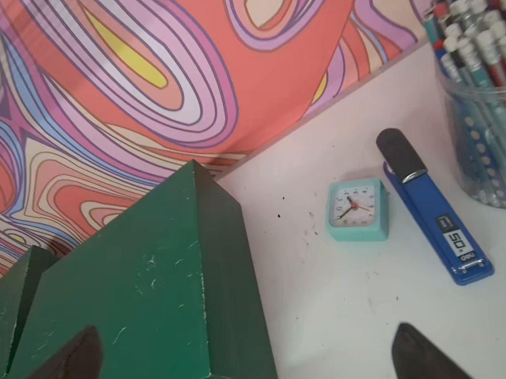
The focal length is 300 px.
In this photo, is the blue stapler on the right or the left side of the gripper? right
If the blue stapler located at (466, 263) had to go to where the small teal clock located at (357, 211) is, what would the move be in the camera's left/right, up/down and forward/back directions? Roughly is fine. 0.06 m left, 0.03 m up and 0.08 m forward
